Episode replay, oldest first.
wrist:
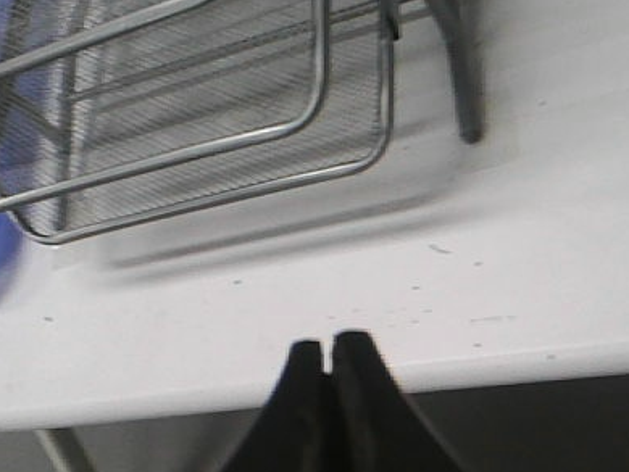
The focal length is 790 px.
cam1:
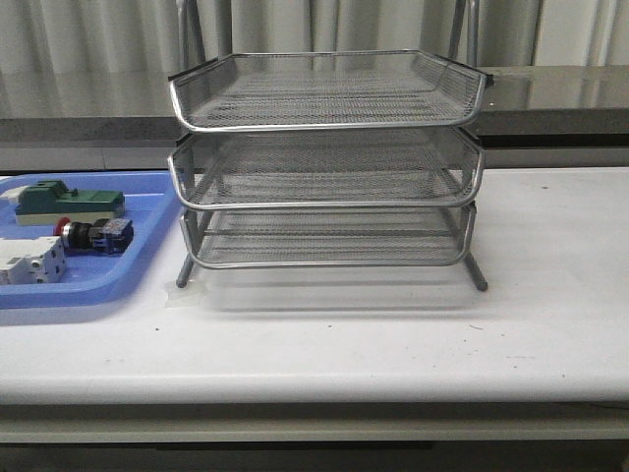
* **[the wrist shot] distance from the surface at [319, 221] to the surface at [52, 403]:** 19.6 cm
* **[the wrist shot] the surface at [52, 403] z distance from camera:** 47.6 cm
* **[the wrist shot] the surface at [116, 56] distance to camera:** 54.0 cm
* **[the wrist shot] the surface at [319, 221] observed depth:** 41.9 cm
